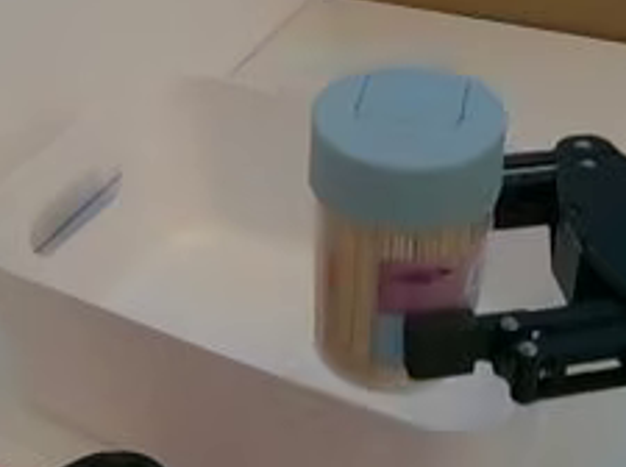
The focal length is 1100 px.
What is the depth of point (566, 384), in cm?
29.1
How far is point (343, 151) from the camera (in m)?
0.271
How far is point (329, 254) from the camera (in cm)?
29.6
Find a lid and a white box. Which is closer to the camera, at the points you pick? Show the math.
Lid: at (404, 140), depth ≈ 27.2 cm
White box: at (218, 376), depth ≈ 47.3 cm
Comparison: 27.2 < 47.3
Answer: lid
